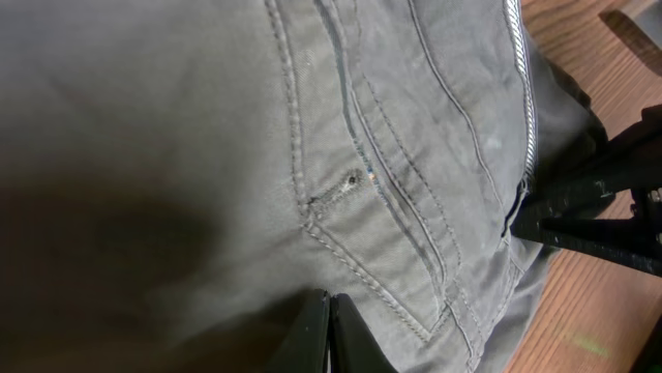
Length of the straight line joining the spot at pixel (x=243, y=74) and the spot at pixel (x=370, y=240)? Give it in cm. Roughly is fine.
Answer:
Best guess: 7 cm.
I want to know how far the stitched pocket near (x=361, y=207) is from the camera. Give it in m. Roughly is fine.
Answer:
The depth is 0.12 m.
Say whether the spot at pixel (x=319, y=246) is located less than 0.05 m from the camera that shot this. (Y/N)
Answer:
N
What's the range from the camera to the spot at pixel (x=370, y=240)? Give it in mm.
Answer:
Close to 125 mm.
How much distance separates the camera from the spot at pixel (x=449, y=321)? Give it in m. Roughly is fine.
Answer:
That's 0.15 m.
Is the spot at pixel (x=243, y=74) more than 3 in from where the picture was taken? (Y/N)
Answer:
Y
